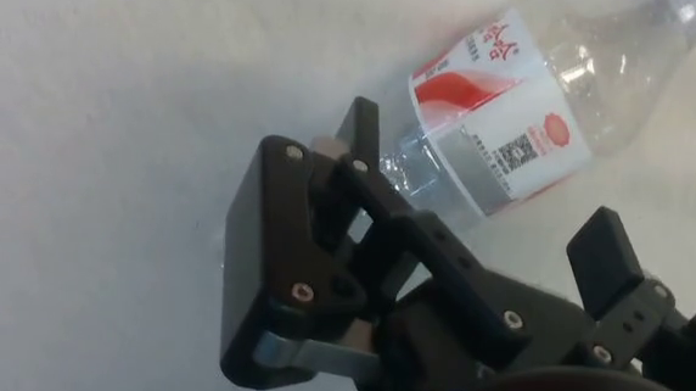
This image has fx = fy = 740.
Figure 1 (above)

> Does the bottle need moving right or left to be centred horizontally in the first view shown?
left
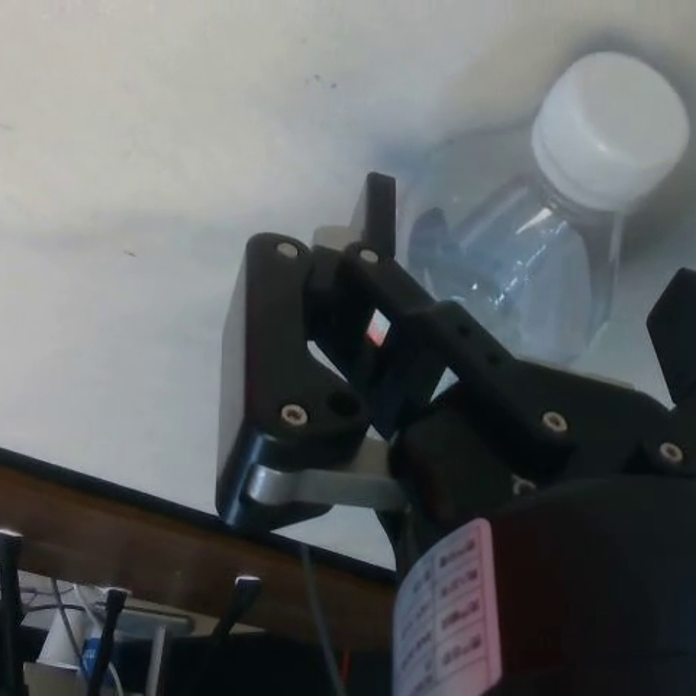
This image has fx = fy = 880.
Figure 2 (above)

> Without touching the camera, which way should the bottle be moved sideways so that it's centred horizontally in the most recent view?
left
